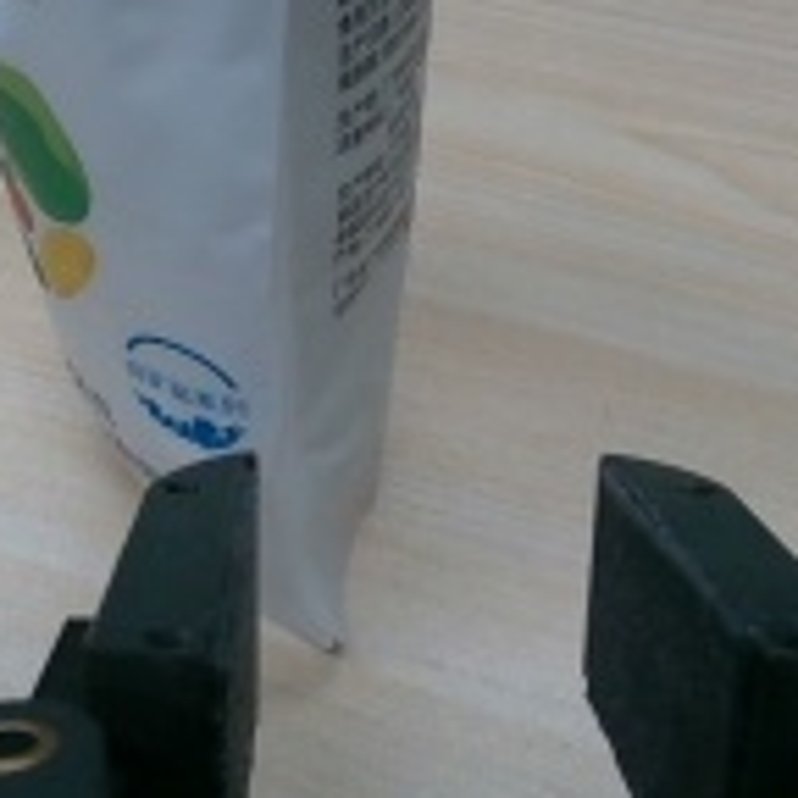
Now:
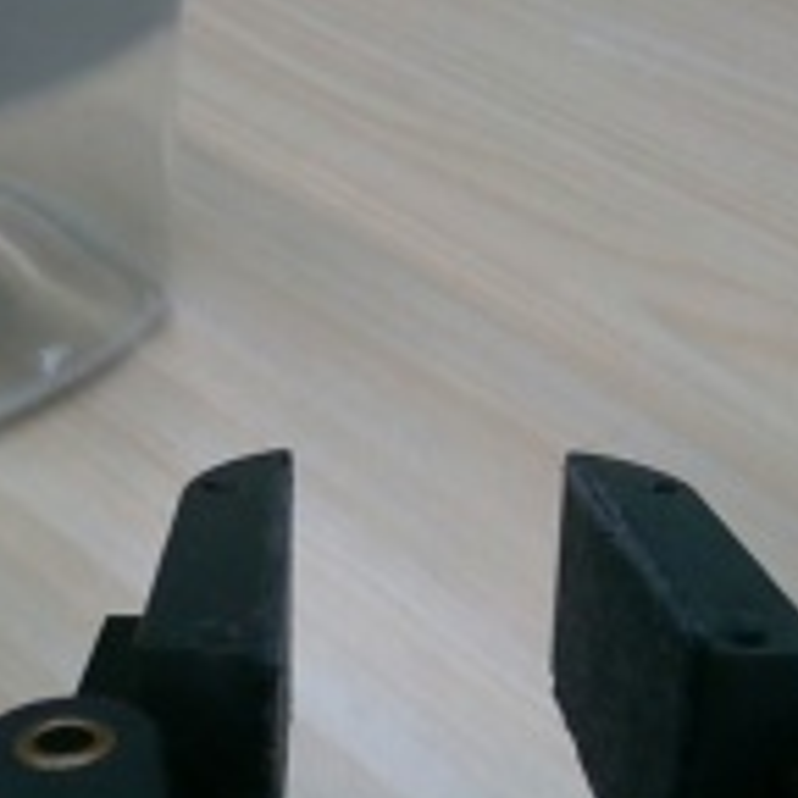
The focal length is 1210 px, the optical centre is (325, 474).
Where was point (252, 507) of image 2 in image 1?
on the gripper
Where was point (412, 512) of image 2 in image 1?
out of view
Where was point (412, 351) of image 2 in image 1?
out of view
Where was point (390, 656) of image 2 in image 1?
out of view
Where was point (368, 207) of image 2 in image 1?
out of view
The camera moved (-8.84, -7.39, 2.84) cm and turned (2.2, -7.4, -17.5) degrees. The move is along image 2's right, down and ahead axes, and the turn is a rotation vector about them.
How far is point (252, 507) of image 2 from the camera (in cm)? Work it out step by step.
Match in image 1: it moves with the camera, so can't triangulate
Estimated depth ≈ 9.4 cm
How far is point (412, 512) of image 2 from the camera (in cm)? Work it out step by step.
Match in image 1: out of view, so can't triangulate
Estimated depth ≈ 22.3 cm
